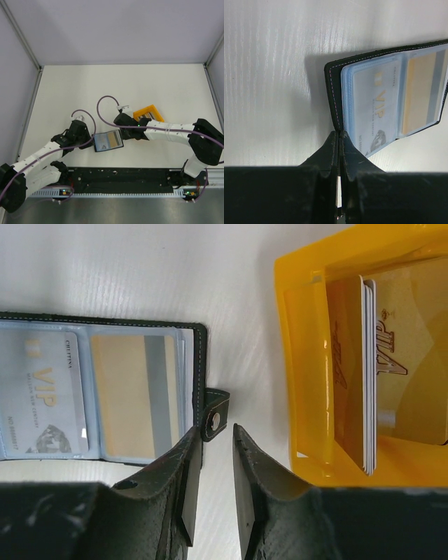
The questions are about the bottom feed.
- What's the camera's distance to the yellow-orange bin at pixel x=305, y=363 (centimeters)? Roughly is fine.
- 14 centimeters
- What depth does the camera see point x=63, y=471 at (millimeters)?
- 214 millimeters
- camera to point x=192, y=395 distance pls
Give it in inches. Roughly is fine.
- 7 inches
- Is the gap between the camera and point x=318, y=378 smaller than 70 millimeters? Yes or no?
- no
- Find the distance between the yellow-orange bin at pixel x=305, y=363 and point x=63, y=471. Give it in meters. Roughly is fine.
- 0.20 meters
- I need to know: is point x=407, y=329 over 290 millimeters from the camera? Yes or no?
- no
